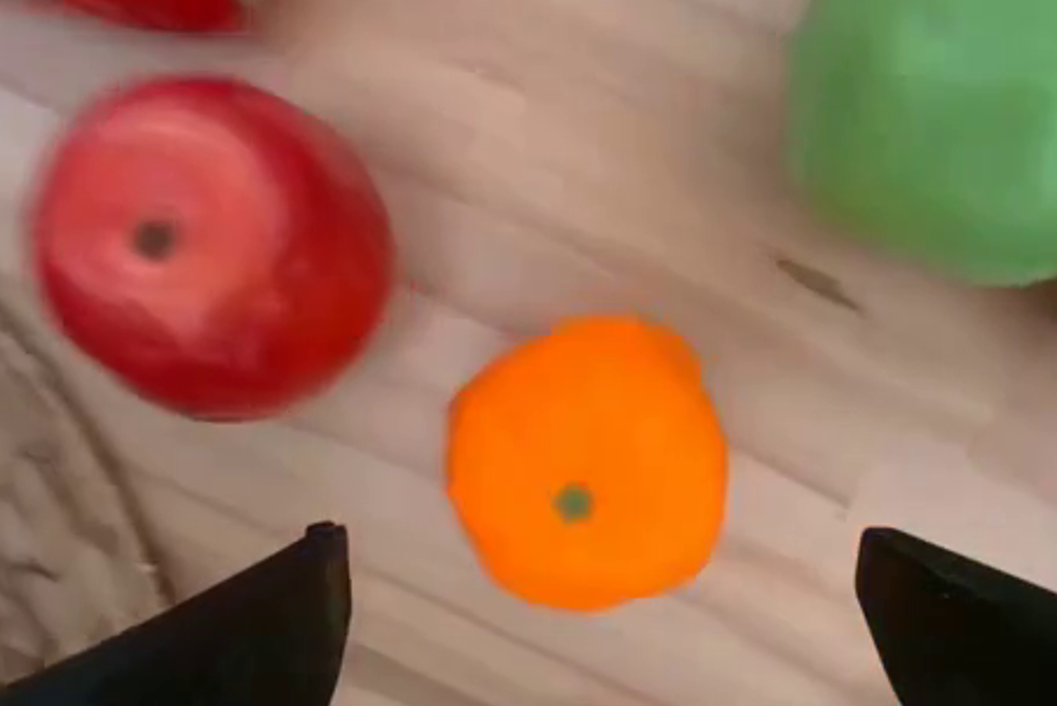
If the red apple were pushed sideways until it fit snugly against the orange fruit at pixel column 587, row 463, which way would it travel in the photo, left or right? Answer: right
Of the right or left border of the picture, which does the red apple sit away from? Answer: right
Which way should I slide the picture under the crop box to centre the green fruit at pixel column 1032, row 116, right or left? Answer: left
Turning the picture a quarter turn clockwise, is the green fruit at pixel column 1032, row 116 then above or below the orange fruit at pixel column 587, row 463? Answer: below
With scissors working up from the picture's bottom, which of the green fruit at pixel column 1032, row 116 or the orange fruit at pixel column 587, row 463 do they reach first? Answer: the orange fruit
